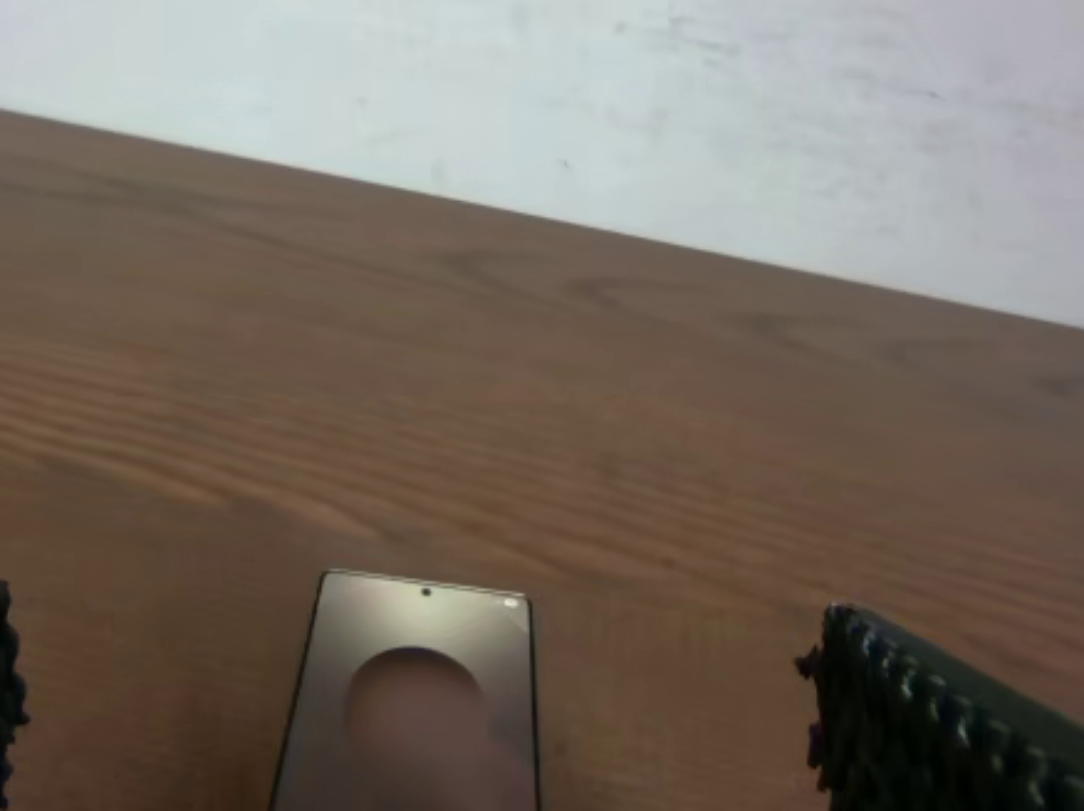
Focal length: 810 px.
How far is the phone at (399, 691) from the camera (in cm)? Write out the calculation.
Actual span ~ 7.6 cm
Opposite edges: (295, 691), (533, 691)
Span in the image = 533 - 295 = 238 px
Distance from the camera = focal length * actual span / span in the image = 810 * 7.6 / 238 = 25.9 cm
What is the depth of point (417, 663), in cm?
26.3
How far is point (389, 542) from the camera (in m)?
0.315
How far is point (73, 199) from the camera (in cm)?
50.6
